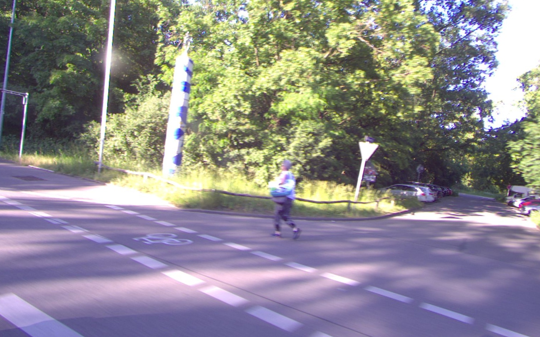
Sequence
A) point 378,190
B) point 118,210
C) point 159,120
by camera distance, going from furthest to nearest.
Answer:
point 378,190 → point 159,120 → point 118,210

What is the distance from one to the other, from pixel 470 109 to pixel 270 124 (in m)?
36.8

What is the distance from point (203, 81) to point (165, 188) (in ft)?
24.1

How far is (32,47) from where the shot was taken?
18751mm

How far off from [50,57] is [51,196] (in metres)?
11.8

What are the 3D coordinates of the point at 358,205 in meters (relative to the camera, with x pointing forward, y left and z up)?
(14.85, -3.75, -1.49)

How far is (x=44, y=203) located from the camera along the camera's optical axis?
8.20 m

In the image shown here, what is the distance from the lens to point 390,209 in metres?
16.8

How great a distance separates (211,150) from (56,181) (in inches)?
235

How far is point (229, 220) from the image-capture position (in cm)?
894

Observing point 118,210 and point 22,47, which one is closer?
point 118,210

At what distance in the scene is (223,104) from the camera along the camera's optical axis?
13589 mm

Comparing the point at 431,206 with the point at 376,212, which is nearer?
the point at 376,212

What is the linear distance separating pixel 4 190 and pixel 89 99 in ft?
41.2

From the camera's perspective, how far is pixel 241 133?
1468 centimetres

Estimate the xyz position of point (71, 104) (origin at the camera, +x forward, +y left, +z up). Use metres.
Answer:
(17.54, 10.02, 3.09)

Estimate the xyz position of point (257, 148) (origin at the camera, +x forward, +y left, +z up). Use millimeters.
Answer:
(15270, 564, 846)

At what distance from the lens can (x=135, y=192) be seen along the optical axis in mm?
10823

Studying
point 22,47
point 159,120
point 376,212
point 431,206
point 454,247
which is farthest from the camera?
point 431,206

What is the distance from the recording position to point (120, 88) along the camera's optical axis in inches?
823

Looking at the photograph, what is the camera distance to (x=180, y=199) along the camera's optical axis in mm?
10216

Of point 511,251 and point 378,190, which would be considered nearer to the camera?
point 511,251

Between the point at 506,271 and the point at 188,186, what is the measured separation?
27.4ft
